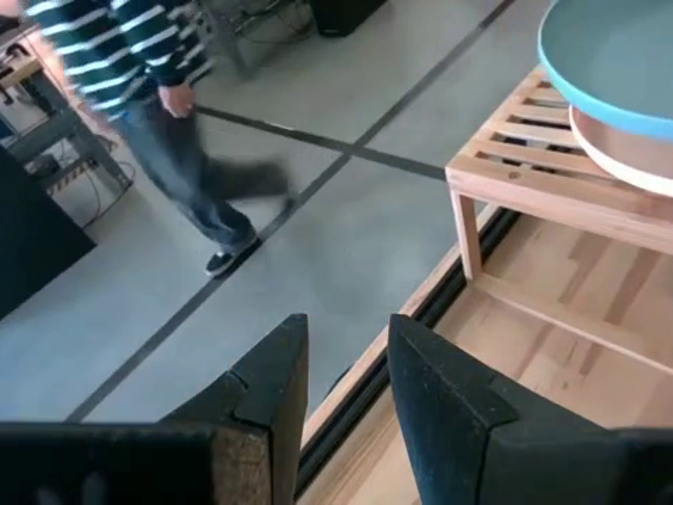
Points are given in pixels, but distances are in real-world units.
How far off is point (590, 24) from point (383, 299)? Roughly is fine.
135 cm
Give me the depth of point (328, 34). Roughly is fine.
351 cm
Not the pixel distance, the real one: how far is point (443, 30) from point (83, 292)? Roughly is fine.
266 cm
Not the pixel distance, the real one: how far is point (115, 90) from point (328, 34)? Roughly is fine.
264 cm
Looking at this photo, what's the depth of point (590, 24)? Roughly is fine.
32 cm
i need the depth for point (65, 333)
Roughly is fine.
206 cm
